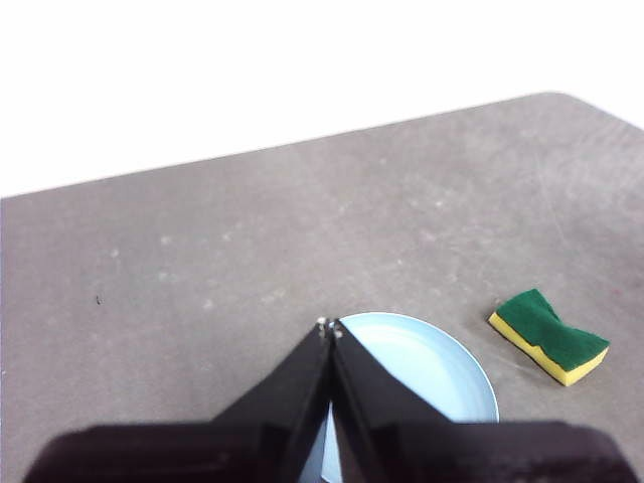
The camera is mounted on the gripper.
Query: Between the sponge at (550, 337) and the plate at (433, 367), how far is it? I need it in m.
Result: The distance is about 0.127 metres.
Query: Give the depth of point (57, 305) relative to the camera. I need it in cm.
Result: About 54.1 centimetres from the camera.
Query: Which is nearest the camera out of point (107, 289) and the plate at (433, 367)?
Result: The plate at (433, 367), by the look of it.
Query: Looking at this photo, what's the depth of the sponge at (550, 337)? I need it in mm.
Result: Roughly 483 millimetres from the viewpoint.
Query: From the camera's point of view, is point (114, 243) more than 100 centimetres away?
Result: No.
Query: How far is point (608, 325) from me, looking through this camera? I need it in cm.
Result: About 54.7 centimetres.
